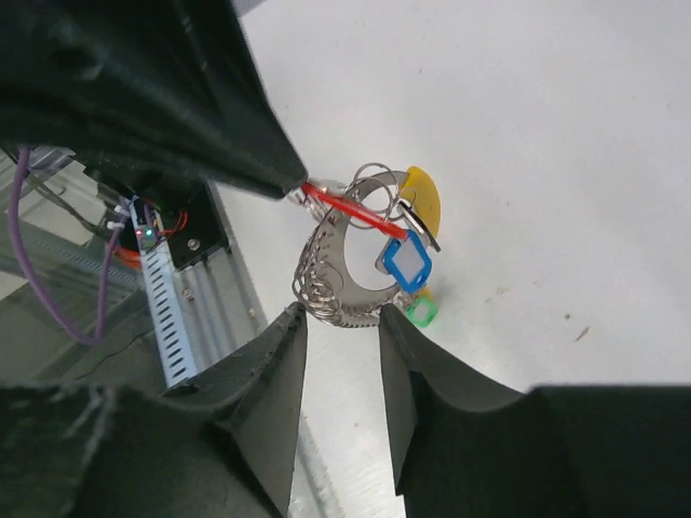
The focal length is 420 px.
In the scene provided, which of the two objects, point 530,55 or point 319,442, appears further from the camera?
point 530,55

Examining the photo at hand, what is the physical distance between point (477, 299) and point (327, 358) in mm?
142

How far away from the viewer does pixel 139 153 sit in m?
0.12

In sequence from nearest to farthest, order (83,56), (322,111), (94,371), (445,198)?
(83,56)
(445,198)
(322,111)
(94,371)

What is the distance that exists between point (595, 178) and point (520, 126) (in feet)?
0.28

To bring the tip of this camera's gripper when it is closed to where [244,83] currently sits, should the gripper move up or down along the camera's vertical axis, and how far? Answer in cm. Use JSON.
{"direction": "up", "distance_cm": 7.8}

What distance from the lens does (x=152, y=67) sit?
0.11m

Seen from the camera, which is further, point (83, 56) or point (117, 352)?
point (117, 352)

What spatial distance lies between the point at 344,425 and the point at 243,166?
278 mm

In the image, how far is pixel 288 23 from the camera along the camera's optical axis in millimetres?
577

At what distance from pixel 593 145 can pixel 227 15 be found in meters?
0.35

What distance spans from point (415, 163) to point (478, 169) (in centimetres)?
6.3

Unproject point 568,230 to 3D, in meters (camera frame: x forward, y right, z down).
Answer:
(0.348, 0.185, -0.026)

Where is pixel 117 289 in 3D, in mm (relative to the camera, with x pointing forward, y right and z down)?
(1044, -576, 70)

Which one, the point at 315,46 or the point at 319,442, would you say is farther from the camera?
the point at 315,46

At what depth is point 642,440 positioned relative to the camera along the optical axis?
31 millimetres

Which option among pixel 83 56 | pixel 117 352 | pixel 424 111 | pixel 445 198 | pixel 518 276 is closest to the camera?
pixel 83 56

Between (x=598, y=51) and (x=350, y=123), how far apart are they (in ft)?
0.83

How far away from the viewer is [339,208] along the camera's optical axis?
0.16 m

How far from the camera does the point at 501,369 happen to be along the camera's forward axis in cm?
32.7

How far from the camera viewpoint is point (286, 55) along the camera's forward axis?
1.813 ft

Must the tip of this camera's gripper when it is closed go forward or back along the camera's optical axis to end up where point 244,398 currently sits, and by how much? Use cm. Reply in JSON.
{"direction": "back", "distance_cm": 8.1}

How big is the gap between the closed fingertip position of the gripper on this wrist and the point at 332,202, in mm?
41

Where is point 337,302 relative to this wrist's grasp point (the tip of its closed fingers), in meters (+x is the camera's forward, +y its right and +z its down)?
(0.066, -0.004, 0.003)

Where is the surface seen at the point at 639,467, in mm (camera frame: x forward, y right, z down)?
(30, 21, 15)

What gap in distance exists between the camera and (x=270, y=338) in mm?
105

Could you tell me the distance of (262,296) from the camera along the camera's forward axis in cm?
42.8
